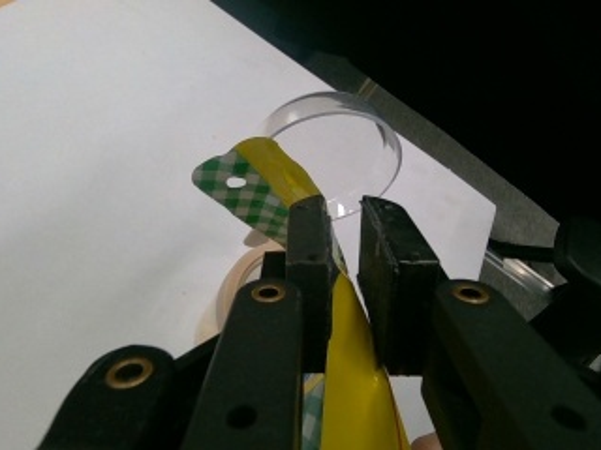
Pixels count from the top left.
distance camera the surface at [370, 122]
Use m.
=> 0.212 metres
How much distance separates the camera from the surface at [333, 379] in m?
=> 0.081 metres
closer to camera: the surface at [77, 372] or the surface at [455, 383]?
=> The surface at [455, 383]
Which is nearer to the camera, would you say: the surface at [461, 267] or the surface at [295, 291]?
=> The surface at [295, 291]
